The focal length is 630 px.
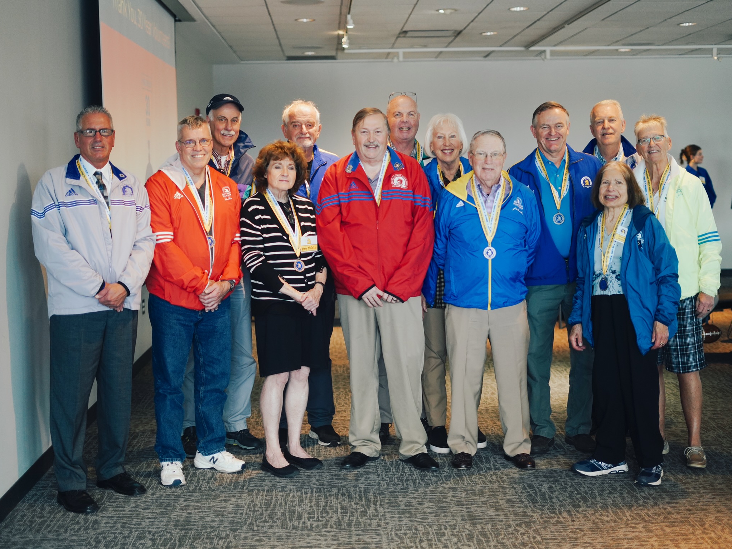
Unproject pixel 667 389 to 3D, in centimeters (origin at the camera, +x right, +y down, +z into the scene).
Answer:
(223, 85, 471)

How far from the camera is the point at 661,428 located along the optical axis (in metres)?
3.42

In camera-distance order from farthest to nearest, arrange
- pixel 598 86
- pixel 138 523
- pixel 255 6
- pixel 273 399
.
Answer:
pixel 598 86, pixel 255 6, pixel 273 399, pixel 138 523

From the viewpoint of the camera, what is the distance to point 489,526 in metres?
2.69

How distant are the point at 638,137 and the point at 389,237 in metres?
1.44

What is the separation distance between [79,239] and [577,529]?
8.15ft

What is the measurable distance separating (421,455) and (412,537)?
2.29ft

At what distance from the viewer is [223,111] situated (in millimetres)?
3556

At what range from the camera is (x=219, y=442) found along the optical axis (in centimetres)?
331

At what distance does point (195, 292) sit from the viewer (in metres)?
3.07

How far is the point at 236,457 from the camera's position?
345cm

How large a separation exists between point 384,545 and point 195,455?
1282 mm

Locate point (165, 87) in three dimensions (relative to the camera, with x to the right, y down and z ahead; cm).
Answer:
(-181, -169, 568)

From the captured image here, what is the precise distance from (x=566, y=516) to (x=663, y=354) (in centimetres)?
111

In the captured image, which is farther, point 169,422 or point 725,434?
point 725,434

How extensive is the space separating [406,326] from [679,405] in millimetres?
2309

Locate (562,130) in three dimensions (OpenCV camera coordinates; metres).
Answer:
(1.06, -0.78, 3.42)

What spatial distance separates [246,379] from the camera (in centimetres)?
362

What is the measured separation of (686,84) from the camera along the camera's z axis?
1034 centimetres

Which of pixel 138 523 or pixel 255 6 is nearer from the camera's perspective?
pixel 138 523

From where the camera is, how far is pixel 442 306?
3.48 metres

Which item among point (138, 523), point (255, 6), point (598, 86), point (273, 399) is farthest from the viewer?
point (598, 86)

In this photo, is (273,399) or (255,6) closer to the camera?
(273,399)
